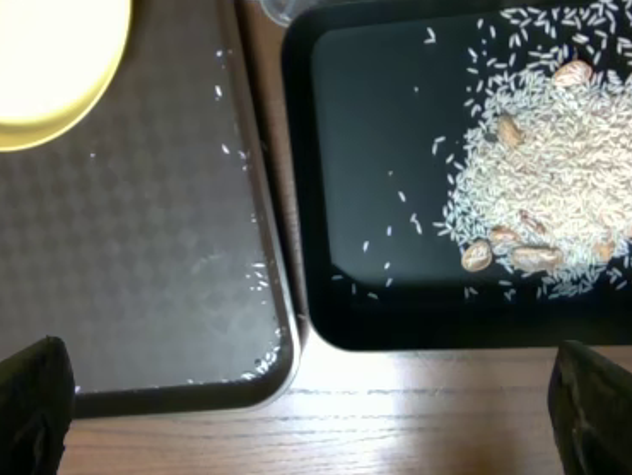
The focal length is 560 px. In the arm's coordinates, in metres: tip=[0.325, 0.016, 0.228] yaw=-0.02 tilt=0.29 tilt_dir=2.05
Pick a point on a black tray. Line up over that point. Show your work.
Black tray: pixel (364, 130)
Going straight down, the gripper lands at: (363, 175)
Gap right in the image ≈ -0.001 m
Gap up in the image ≈ 0.027 m
Image right, in the arm's axes = (cos(yaw), sin(yaw)) = (cos(-0.02), sin(-0.02)) = (1.000, -0.020)
Image up, in the arm's axes = (-sin(yaw), cos(yaw)) = (0.020, 1.000)
Move = gap right × image right + gap up × image up = -0.001 × (1.000, -0.020) + 0.027 × (0.020, 1.000) = (0.000, 0.027) m
New position = tip + move = (0.325, 0.016) + (0.000, 0.027) = (0.325, 0.043) m
Distance to move = √(0.000² + 0.027²) = 0.027 m
Lined up before the move (within 0.02 m)? 0.027 ≥ 0.02, so no
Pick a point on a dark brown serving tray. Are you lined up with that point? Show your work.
Dark brown serving tray: pixel (94, 240)
Going straight down, the gripper lands at: (363, 175)
Gap right in the image ≈ -0.174 m
Gap up in the image ≈ -0.048 m
Image right, in the arm's axes = (cos(yaw), sin(yaw)) = (cos(-0.02), sin(-0.02)) = (1.000, -0.020)
Image up, in the arm's axes = (-sin(yaw), cos(yaw)) = (0.020, 1.000)
Move = gap right × image right + gap up × image up = -0.174 × (1.000, -0.020) + (-0.048) × (0.020, 1.000) = (-0.175, -0.045) m
New position = tip + move = (0.325, 0.016) + (-0.175, -0.045) = (0.150, -0.029) m
Distance to move = √((-0.175)² + (-0.045)²) = 0.181 m
Lined up (within 0.02 m)? 0.181 ≥ 0.02, so no
